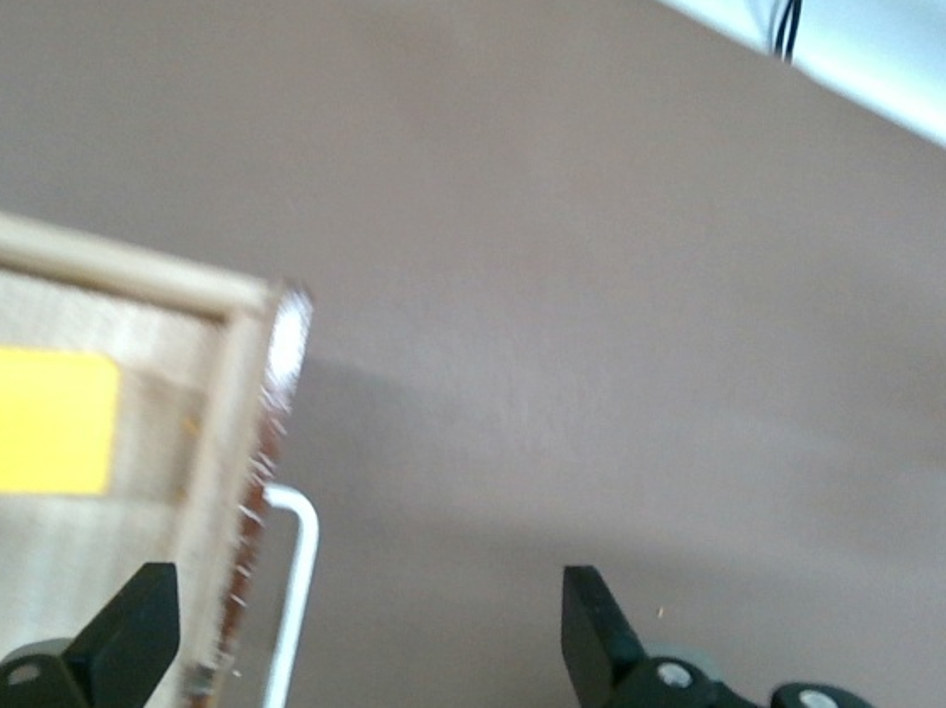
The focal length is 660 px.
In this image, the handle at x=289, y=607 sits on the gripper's left.
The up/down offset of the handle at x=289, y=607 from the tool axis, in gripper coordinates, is 0.119 m down.
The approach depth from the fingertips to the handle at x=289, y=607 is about 0.235 m.
